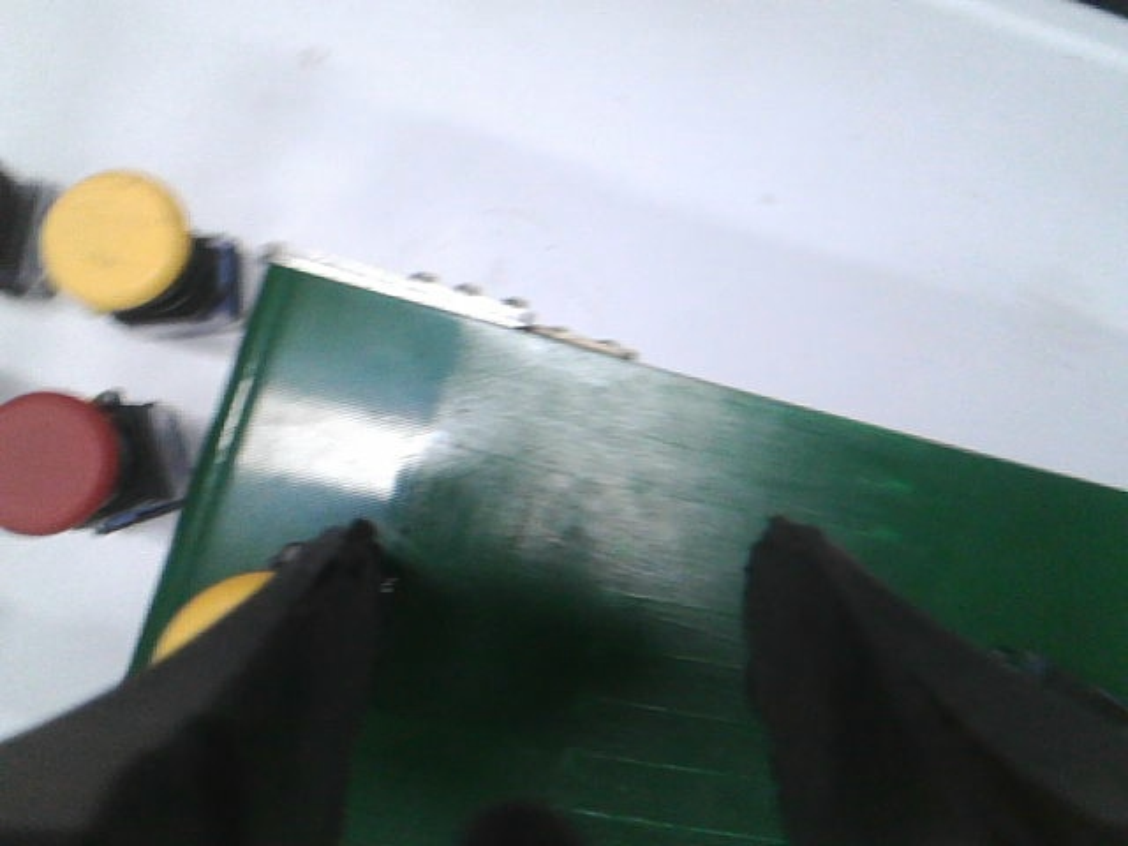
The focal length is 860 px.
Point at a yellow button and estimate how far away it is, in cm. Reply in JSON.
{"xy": [115, 242], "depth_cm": 23.8}
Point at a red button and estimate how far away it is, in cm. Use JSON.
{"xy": [60, 453], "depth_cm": 23.1}
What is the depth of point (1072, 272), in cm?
34.4
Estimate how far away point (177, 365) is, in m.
0.307
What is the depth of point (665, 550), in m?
0.247
